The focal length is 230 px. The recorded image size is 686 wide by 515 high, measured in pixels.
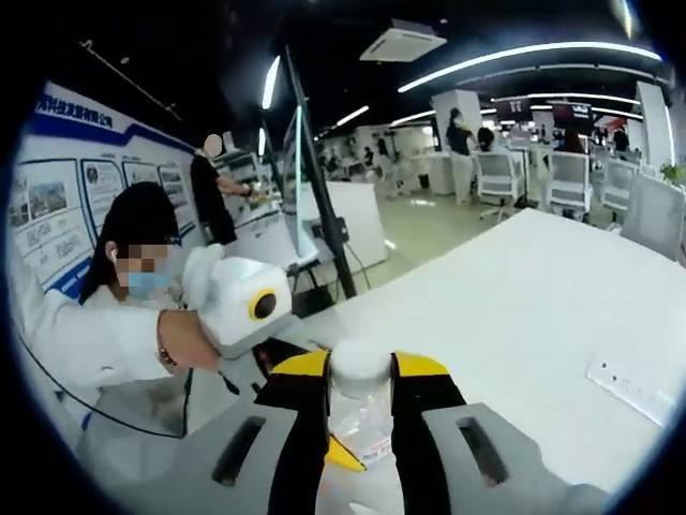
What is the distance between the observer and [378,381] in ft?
0.33

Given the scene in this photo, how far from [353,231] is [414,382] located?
1.88m

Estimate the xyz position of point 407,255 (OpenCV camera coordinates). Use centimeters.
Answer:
(52.4, 5.0, 221.3)

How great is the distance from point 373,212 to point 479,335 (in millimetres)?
1719

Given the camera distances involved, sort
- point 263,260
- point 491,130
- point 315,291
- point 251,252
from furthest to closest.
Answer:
point 491,130 → point 315,291 → point 251,252 → point 263,260

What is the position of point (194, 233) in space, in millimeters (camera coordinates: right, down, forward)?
(-2723, -296, 3139)

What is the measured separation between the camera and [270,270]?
0.16m

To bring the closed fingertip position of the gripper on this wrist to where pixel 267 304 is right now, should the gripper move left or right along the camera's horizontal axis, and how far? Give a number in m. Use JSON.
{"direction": "left", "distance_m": 0.076}

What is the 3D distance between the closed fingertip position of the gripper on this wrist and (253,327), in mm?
90

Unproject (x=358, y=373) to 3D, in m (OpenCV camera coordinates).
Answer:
(0.002, 0.060, 0.098)

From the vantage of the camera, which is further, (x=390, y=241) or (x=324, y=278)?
(x=390, y=241)

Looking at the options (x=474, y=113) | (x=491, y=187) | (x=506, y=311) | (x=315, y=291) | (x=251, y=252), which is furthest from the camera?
(x=474, y=113)

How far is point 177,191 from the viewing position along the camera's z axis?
2804mm

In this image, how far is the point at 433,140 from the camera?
448.7 cm

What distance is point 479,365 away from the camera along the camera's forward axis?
10.28 inches

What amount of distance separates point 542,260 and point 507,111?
3.14m

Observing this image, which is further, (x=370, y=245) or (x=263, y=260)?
(x=370, y=245)

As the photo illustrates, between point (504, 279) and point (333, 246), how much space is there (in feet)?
1.31

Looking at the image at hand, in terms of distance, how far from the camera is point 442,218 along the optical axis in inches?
116.24

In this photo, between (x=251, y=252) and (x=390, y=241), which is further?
(x=390, y=241)

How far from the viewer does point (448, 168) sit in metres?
3.54

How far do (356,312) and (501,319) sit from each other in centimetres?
28.1

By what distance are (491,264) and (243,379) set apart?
536mm

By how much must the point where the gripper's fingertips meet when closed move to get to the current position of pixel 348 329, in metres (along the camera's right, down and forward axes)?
(-0.023, 0.092, 0.278)

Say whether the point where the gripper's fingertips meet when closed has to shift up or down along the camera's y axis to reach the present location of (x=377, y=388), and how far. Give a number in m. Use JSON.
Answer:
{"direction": "down", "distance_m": 0.018}

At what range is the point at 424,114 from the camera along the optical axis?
14.983 ft

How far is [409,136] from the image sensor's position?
4.61m
